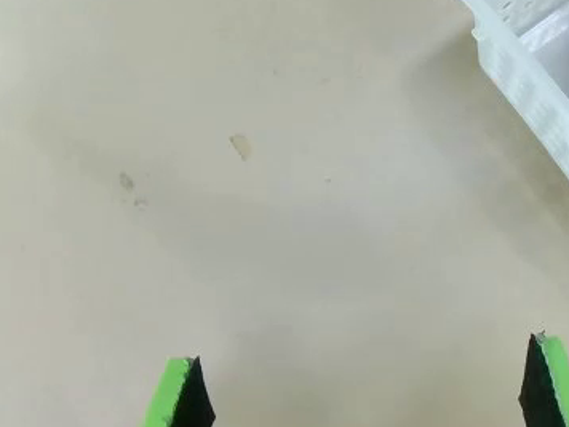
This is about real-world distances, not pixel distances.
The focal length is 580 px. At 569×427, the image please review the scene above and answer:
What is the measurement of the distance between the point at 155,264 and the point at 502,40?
17.9 centimetres

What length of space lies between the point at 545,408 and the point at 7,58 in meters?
0.32

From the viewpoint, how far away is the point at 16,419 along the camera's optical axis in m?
0.28

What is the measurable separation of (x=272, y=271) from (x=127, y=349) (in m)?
0.08

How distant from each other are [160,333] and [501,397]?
0.509ft

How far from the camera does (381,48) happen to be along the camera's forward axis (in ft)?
0.82

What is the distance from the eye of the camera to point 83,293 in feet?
0.90

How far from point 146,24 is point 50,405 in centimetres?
20.1

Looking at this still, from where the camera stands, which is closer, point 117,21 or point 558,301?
point 558,301

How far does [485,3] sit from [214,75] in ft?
0.45

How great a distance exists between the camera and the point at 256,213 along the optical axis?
0.840 feet

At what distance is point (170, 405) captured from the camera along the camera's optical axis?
12.1 cm

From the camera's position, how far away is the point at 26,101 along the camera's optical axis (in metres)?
0.29

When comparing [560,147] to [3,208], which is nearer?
[560,147]

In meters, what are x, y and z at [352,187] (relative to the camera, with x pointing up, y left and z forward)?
(0.011, -0.029, 0.247)

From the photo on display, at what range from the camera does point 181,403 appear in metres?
0.12

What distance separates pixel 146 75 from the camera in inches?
10.87

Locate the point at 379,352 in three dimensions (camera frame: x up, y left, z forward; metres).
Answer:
(-0.059, -0.040, 0.238)

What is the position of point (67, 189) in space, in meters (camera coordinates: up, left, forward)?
(0.012, 0.111, 0.281)

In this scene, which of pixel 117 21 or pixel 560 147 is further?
pixel 117 21

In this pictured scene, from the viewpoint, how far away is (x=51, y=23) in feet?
0.97
